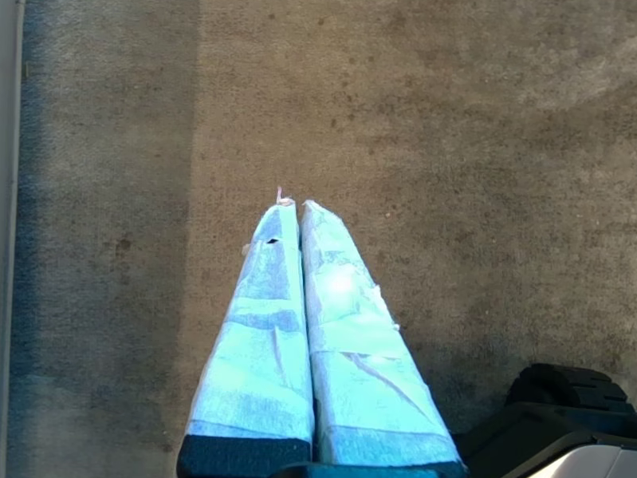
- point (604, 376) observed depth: 21.7 inches
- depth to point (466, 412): 24.7 inches
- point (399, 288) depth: 24.0 inches
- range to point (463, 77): 24.1 inches
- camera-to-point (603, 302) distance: 25.4 inches
